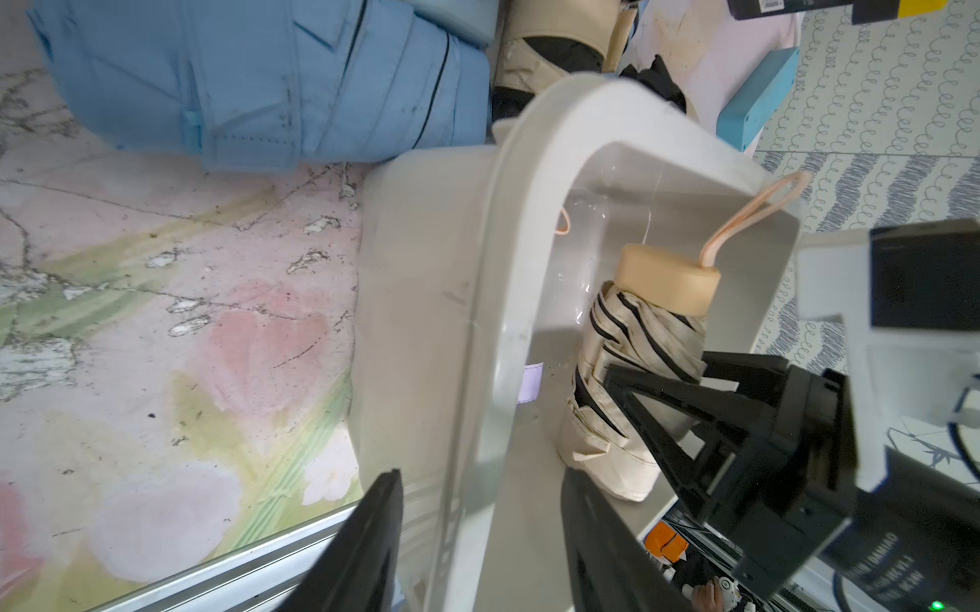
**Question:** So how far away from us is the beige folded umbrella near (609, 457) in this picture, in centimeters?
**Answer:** 23.2 centimeters

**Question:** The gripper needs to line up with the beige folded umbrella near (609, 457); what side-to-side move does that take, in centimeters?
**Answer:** 8.5 centimeters to the right

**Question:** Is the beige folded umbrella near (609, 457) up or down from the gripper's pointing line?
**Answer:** down

